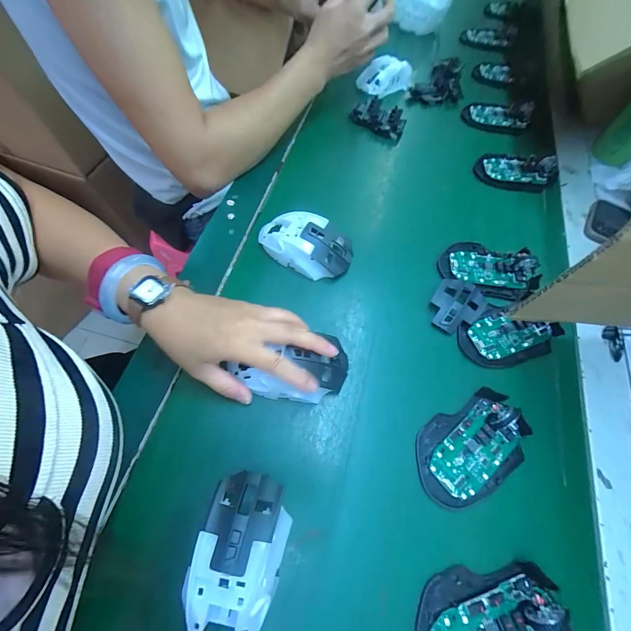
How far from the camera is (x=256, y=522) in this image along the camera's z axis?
22.9 cm

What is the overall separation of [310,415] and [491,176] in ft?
1.38

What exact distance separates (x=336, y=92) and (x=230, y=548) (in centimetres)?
61.5

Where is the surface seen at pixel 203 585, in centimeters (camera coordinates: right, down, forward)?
(-7.8, 18.7, 20.8)

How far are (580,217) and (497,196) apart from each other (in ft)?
0.37

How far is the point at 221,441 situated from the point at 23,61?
2.807 ft

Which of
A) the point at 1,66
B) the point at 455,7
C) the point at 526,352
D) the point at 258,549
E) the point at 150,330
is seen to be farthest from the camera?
the point at 455,7

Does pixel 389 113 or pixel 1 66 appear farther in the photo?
pixel 1 66

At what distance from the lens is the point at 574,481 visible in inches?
10.93

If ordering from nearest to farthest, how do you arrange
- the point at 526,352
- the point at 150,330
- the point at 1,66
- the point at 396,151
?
the point at 150,330, the point at 526,352, the point at 396,151, the point at 1,66

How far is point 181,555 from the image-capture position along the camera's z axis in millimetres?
255

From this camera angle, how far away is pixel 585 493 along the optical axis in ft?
0.90

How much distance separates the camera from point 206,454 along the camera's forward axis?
11.48 inches

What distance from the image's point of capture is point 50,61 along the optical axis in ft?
1.21

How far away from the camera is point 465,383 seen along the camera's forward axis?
31.2cm

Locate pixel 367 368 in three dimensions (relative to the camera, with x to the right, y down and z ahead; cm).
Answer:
(5.5, 5.6, 31.7)

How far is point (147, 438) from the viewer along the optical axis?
0.28m

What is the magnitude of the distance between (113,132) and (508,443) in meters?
0.64

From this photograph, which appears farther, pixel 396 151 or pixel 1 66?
pixel 1 66

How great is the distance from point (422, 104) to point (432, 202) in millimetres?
216

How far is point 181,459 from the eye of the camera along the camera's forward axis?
287 millimetres

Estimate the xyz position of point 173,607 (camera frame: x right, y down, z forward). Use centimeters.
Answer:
(-11.0, 22.8, 23.4)

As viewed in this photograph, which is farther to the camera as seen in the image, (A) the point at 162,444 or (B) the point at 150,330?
(A) the point at 162,444
